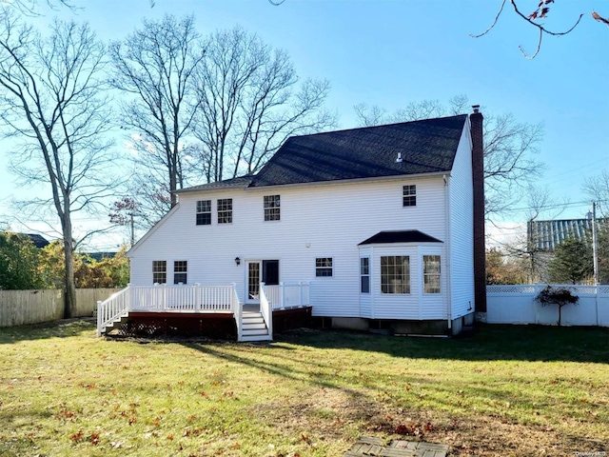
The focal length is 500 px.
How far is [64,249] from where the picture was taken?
2789 cm

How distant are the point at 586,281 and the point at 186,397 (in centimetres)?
2859

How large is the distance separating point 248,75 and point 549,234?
24664 mm

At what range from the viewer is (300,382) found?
893 cm

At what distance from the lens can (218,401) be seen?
24.6 feet

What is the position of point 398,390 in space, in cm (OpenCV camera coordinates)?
(154, 266, 813)

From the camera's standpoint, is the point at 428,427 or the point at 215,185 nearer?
the point at 428,427

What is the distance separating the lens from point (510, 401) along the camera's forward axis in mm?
7398

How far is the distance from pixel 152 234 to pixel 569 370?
16.9 m

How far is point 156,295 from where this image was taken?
54.1 ft

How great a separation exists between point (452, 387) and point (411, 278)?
8750 millimetres

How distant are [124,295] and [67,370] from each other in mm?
6906

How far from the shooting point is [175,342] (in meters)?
15.0

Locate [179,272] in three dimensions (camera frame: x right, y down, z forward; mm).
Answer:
(-5346, 1890, 21203)

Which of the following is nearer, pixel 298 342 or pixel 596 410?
pixel 596 410

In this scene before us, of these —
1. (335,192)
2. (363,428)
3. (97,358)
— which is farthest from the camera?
(335,192)

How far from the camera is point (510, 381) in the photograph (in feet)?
29.5

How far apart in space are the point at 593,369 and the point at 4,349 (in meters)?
14.9

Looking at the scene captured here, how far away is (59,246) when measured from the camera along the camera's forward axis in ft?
101

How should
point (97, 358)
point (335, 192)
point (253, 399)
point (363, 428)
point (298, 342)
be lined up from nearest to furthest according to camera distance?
point (363, 428)
point (253, 399)
point (97, 358)
point (298, 342)
point (335, 192)

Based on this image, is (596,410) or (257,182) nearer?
(596,410)

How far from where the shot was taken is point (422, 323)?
56.4 feet

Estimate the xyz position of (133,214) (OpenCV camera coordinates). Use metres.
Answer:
(-11.24, -0.91, 32.66)
